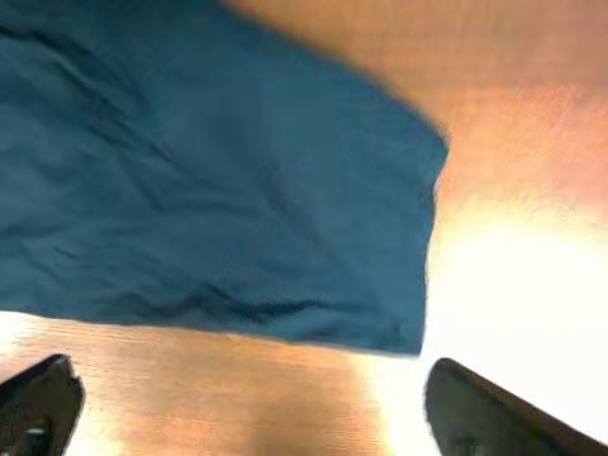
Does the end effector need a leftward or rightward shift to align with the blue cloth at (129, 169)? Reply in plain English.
Looks like left.
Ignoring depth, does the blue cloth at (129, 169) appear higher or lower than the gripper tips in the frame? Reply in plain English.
In the frame, the blue cloth at (129, 169) appears higher than the gripper tips.
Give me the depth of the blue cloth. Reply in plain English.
Depth: 28.6 centimetres.
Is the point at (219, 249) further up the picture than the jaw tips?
Yes.
